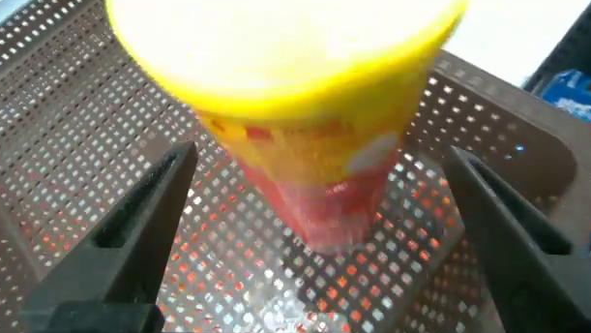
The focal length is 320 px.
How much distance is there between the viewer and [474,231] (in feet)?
0.342

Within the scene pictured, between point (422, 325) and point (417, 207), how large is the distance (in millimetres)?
81

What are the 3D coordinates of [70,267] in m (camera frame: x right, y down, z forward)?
(-0.052, 0.023, 0.073)

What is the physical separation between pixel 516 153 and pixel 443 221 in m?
0.064

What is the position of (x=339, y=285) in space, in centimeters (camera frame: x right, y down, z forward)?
(3.1, 8.3, 22.3)

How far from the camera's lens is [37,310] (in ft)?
0.207

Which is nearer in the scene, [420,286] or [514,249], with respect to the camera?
[514,249]

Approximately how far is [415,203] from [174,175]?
0.187 metres

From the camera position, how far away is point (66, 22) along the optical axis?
0.340m

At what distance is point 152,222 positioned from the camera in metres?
0.090

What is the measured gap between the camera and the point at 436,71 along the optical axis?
213 mm

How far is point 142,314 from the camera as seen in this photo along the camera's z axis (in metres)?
0.065

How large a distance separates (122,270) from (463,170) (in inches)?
4.30

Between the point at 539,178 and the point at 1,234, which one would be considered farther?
the point at 1,234

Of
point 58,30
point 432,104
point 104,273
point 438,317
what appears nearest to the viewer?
point 104,273

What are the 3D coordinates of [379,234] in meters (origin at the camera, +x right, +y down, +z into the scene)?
(0.061, 0.050, 0.233)

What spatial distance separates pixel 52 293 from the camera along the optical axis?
67 millimetres

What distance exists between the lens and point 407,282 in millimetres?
219

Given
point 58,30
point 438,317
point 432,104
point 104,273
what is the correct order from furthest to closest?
1. point 58,30
2. point 432,104
3. point 438,317
4. point 104,273

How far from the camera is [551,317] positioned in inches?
2.81

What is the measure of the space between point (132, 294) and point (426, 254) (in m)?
0.198

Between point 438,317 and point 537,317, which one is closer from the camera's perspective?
point 537,317
